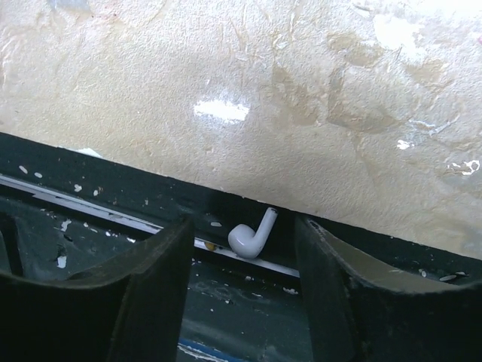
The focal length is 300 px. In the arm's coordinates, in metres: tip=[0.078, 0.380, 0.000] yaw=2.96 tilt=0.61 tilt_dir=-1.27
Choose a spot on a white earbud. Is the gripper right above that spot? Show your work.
White earbud: pixel (246, 243)
Going straight down, the gripper lands at: (247, 216)
Gap right in the image ≈ 0.002 m
Gap up in the image ≈ -0.011 m
Image right, in the arm's axes = (cos(yaw), sin(yaw)) = (cos(2.96), sin(2.96)) = (-0.984, 0.181)
Image up, in the arm's axes = (-sin(yaw), cos(yaw)) = (-0.181, -0.984)
Move = gap right × image right + gap up × image up = 0.002 × (-0.984, 0.181) + (-0.011) × (-0.181, -0.984) = (0.000, 0.011) m
New position = tip + move = (0.078, 0.380) + (0.000, 0.011) = (0.078, 0.391) m
Distance to move = √(0.000² + 0.011²) = 0.011 m
Lined up (within 0.02 m)? 0.011 < 0.02, so yes
